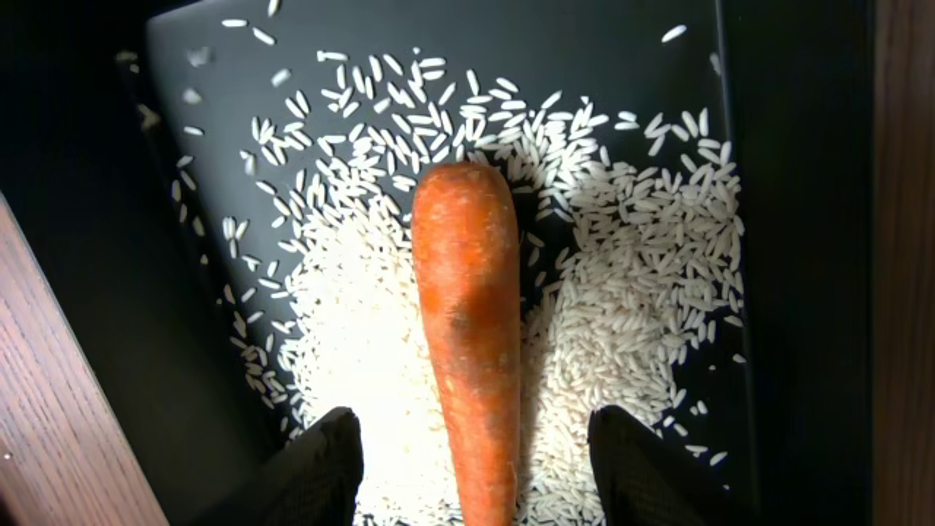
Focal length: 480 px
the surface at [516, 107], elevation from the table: 0.000 meters
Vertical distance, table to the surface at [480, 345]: 0.024 meters
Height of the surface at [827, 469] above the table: 0.020 meters
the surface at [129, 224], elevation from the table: 0.017 meters
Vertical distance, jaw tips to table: 0.058 meters
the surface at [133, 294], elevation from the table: 0.024 meters
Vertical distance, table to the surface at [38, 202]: 0.037 meters
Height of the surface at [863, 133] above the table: 0.032 meters
